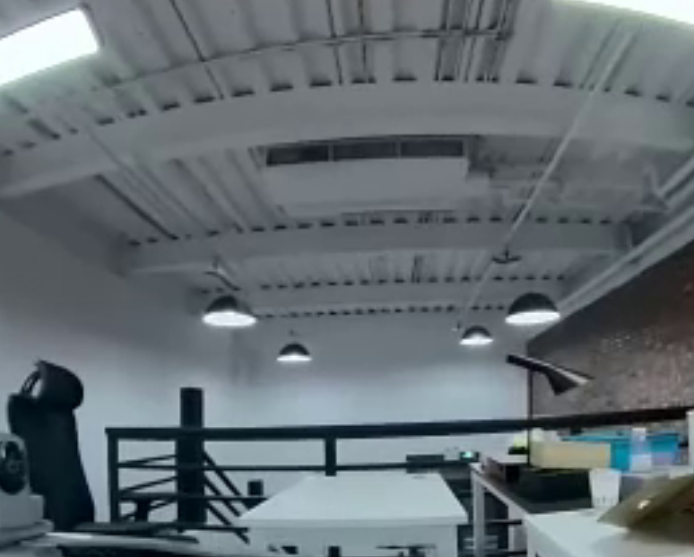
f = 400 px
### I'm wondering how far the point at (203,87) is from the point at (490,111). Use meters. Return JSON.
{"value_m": 1.714}

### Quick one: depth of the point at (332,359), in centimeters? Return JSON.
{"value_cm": 510.9}

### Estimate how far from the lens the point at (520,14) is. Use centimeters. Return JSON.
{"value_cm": 187.8}

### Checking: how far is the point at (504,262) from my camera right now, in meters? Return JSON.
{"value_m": 3.601}

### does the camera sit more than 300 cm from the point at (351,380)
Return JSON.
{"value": true}

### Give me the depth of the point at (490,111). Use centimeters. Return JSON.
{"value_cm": 229.5}

